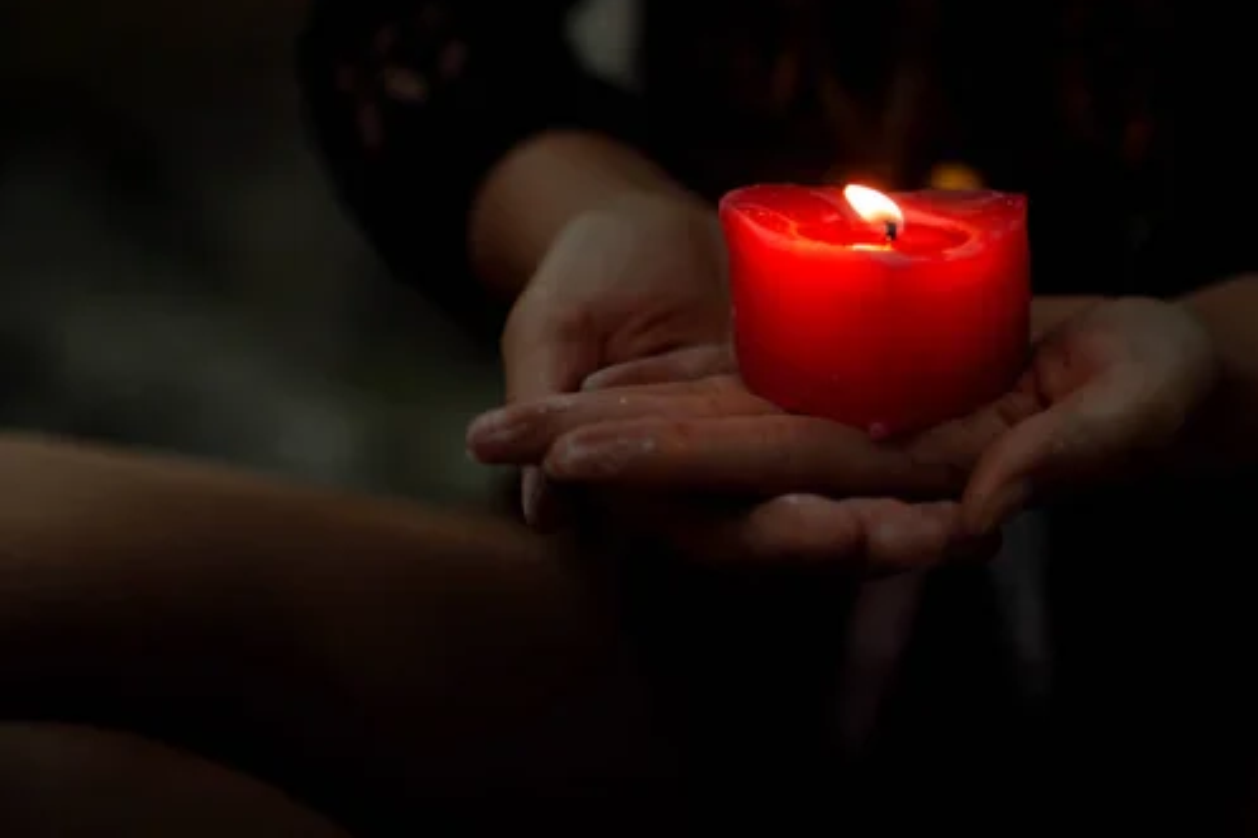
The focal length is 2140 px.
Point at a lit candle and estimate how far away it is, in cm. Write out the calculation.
Location: (877, 300)
Endpoints: (732, 287), (1026, 315)
Apparent size = √((1026 − 732)² + (315 − 287)²) = 295 px
Physical size ≈ 7.0 cm
Depth = focal length × physical size ÷ apparent size = 2140 × 7.0 ÷ 295 = 50.8 cm
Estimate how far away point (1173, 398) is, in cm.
49.8
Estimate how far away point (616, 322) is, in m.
0.561
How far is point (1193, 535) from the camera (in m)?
0.596
